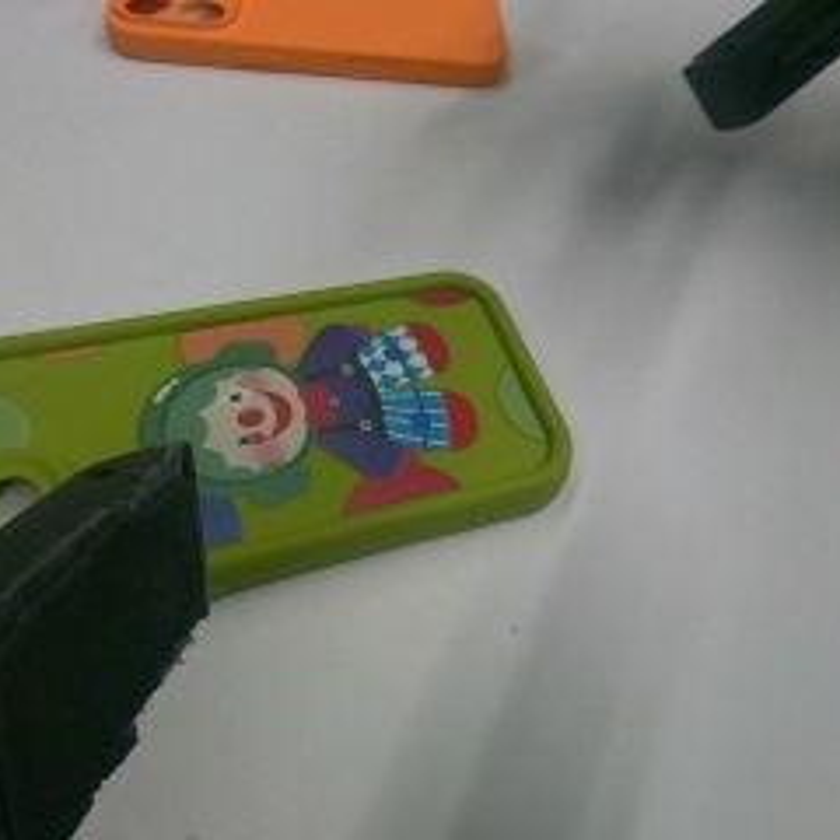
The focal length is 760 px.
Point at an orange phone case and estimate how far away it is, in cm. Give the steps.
Pixel: (432, 43)
Edges: (113, 43), (505, 43)
Apparent size = 505 - 113 = 392 px
Physical size ~ 14.9 cm
Depth = focal length * physical size / apparent size = 760 * 14.9 / 392 = 28.9 cm
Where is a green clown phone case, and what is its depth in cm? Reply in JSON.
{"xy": [355, 400], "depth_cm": 18.8}
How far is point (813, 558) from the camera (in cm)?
19.4
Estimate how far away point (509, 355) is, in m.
0.20
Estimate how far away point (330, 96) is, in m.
0.29
